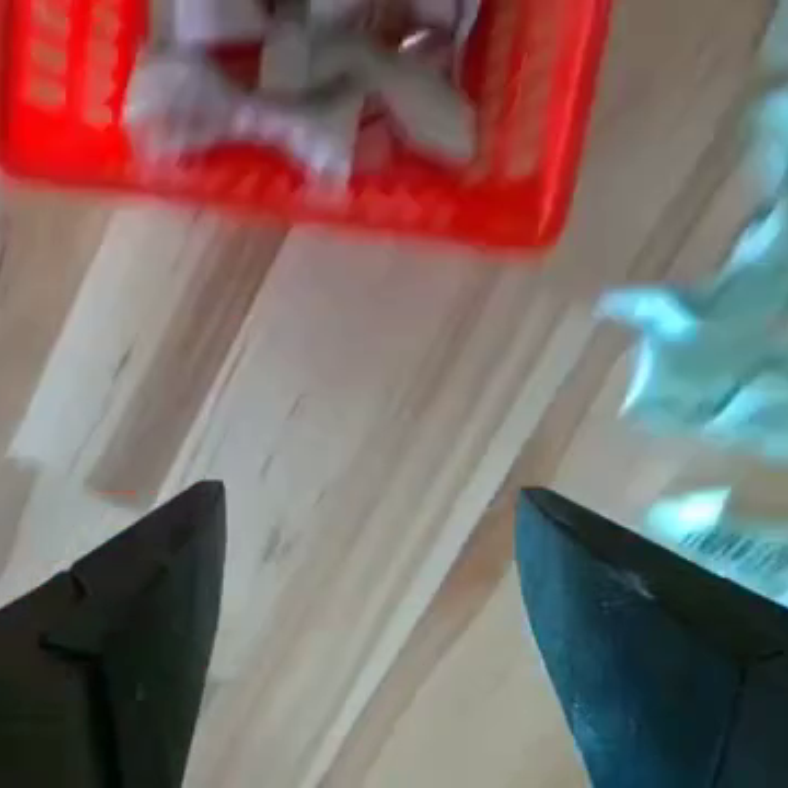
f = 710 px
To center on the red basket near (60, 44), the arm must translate left.
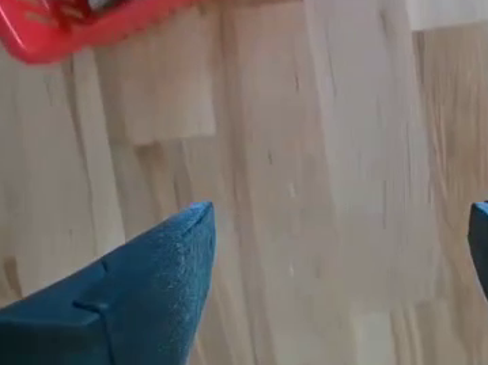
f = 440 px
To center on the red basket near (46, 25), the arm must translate left.
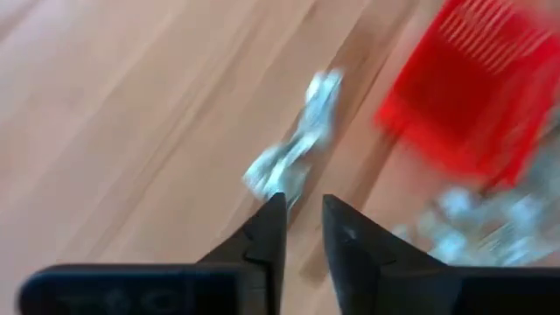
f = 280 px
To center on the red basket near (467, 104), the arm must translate right.
